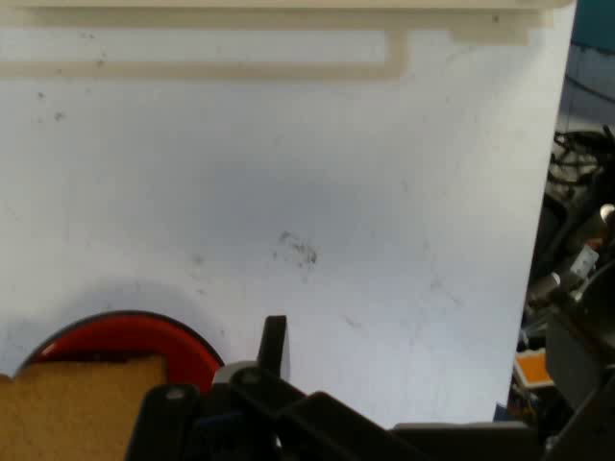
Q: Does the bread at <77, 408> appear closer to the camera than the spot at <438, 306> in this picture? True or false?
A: true
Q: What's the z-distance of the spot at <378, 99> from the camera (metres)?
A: 0.483 metres
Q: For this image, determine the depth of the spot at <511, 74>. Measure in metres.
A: 0.493 metres
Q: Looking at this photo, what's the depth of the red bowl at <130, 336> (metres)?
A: 0.404 metres
